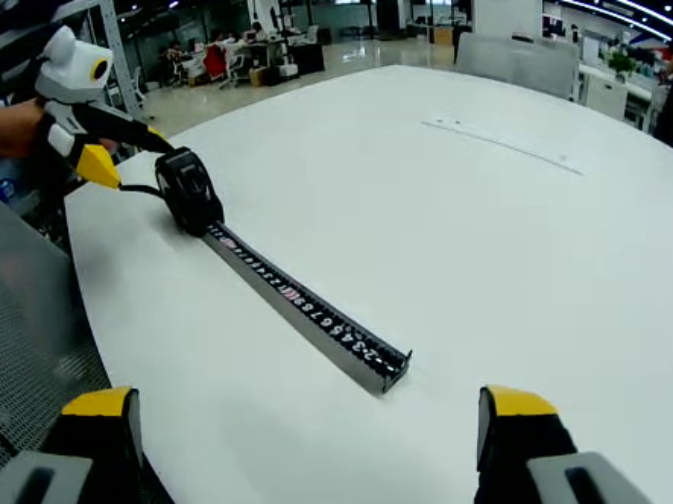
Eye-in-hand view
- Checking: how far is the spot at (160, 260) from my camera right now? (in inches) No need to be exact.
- The spot at (160, 260) sits about 12 in away.
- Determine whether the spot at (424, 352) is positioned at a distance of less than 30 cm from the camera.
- Yes.
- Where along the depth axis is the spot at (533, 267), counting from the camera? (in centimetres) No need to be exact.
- Estimated at 25 cm.
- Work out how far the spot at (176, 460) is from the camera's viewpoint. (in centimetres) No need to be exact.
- 15 cm from the camera.
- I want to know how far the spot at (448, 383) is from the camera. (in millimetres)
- About 184 mm.
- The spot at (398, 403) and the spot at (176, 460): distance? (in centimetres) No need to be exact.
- They're about 14 cm apart.
